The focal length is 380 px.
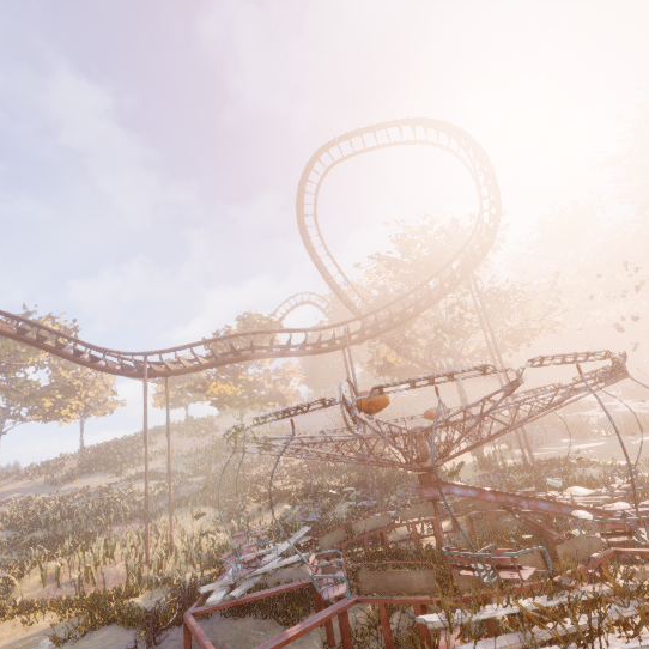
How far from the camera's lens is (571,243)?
178 ft

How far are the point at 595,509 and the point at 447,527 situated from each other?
814 centimetres

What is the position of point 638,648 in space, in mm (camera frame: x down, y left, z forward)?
(3377, -3277, 4000)

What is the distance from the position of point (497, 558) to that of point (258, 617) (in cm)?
766

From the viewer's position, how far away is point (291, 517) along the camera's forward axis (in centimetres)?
2296

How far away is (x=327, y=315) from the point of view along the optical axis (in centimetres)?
5733

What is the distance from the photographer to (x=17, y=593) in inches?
635

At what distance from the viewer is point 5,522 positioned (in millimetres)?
29440

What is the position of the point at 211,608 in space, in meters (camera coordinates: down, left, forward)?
(5.78, 2.29, 7.88)

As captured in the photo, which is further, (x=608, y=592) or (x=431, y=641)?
(x=431, y=641)

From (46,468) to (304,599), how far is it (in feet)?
184

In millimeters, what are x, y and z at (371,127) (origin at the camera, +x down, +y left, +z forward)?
(-12869, -3109, 24881)

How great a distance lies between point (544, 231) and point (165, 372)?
5651 cm

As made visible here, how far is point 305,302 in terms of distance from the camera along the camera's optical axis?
5765 centimetres

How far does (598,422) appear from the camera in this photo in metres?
32.1

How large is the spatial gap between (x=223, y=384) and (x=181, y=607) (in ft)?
92.4

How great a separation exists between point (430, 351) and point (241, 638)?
24477mm

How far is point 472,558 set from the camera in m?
5.12

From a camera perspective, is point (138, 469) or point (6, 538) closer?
point (6, 538)

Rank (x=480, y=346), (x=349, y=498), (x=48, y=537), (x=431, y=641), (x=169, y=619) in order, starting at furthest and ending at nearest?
(x=480, y=346) > (x=48, y=537) > (x=349, y=498) > (x=169, y=619) > (x=431, y=641)

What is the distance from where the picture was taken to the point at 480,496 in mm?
9529

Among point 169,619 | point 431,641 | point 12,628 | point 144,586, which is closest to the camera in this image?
point 431,641

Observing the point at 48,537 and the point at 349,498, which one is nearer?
the point at 349,498
